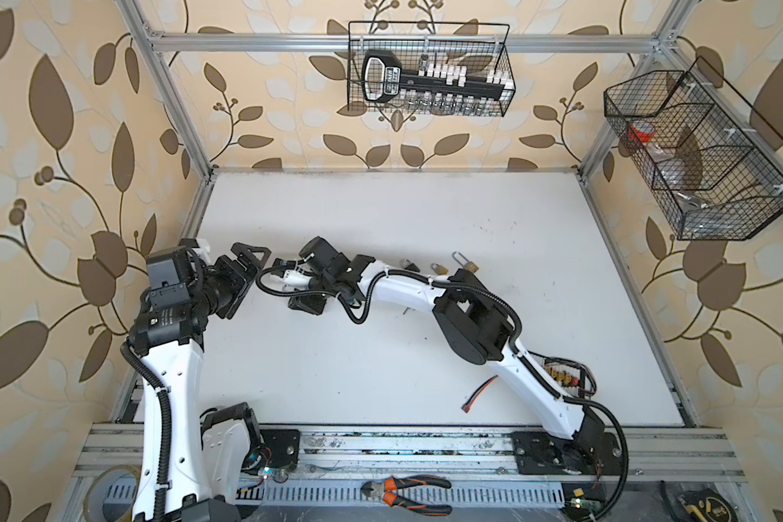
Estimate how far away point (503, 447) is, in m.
0.772
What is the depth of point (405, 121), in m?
1.134
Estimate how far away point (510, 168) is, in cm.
127.2
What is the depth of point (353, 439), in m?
0.772
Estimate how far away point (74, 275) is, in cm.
74.2
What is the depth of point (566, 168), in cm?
126.2
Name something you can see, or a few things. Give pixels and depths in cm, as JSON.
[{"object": "yellow black tape measure", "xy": [712, 511], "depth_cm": 66.5}, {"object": "orange black pliers", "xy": [385, 490], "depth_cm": 70.3}, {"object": "socket set black holder", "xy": [443, 83], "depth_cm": 83.9}]
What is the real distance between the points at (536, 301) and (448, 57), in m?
0.624
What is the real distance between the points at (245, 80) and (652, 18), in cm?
97.8
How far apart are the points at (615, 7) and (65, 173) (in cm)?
117.5
